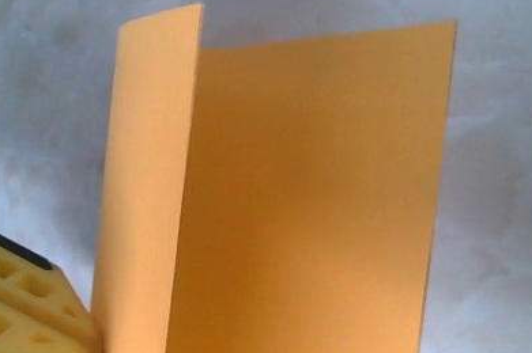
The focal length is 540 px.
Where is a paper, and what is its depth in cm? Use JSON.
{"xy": [271, 174], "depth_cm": 16.8}
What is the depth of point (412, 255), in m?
0.136
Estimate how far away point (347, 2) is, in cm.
15.0
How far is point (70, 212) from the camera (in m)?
0.253
